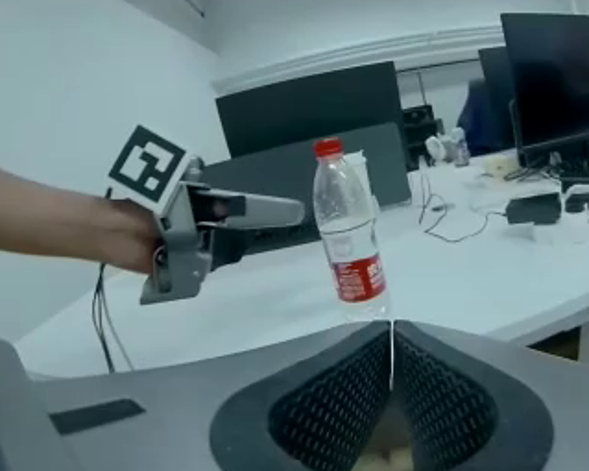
Prompt: Give the depth of the bottle near column 349, row 228 relative to the camera.
Response: I'd estimate 0.30m.

Prompt: What's the depth to point column 316, row 36?
Response: About 2.80m from the camera.

Prompt: From the camera's point of view, which is nearer: point column 176, row 91 or point column 586, row 266?
Response: Point column 586, row 266 is in front.

